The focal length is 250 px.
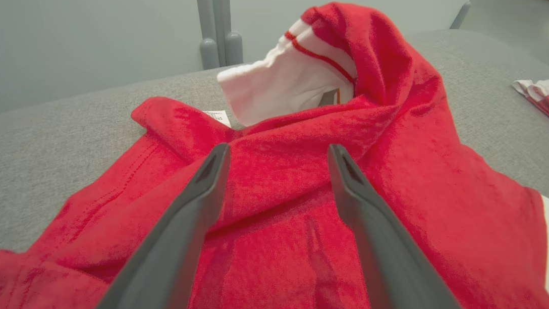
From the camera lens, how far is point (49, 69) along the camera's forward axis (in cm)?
41.3

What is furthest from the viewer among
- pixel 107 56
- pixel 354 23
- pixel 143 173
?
pixel 107 56

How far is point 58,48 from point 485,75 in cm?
64.3

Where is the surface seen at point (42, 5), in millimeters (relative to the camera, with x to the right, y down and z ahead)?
(-361, -230, 342)

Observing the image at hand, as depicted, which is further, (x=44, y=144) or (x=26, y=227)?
(x=44, y=144)

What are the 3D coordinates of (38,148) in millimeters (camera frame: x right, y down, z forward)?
(-166, -4, 164)

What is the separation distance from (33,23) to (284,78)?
18.57 inches

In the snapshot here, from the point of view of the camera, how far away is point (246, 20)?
1.811 feet

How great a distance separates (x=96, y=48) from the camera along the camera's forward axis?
17.10 inches

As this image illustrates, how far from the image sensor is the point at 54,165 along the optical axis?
0.157 metres

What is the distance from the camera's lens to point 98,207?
0.140 m

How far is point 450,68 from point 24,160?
40.5 cm

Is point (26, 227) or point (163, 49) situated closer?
point (26, 227)

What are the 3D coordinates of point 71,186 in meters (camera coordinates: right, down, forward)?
(-0.127, 0.020, 0.149)

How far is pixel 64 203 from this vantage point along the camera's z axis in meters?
0.143

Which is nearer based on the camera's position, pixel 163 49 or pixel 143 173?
pixel 143 173

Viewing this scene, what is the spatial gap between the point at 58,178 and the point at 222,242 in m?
0.117

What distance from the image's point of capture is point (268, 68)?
13.8 centimetres

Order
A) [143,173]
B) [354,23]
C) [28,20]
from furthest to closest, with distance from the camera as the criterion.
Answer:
[28,20]
[143,173]
[354,23]

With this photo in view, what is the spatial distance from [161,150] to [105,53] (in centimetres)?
42.0

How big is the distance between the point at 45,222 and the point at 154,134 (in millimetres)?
80

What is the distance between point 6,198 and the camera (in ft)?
0.463

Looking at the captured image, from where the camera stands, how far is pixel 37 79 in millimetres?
411
